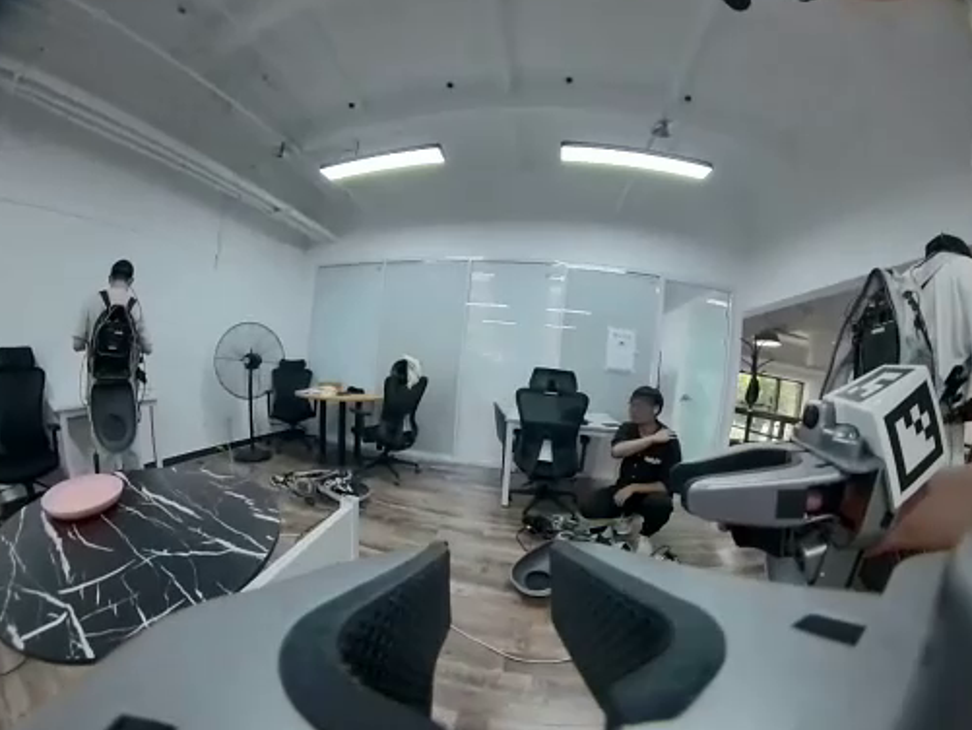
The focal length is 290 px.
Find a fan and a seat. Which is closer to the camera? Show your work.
Fan: at (247, 356), depth ≈ 236.0 cm
Seat: at (551, 418), depth ≈ 204.8 cm
Comparison: 204.8 < 236.0
Answer: seat
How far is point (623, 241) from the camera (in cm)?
288.7
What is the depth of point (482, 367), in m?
3.15
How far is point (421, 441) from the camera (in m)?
3.29
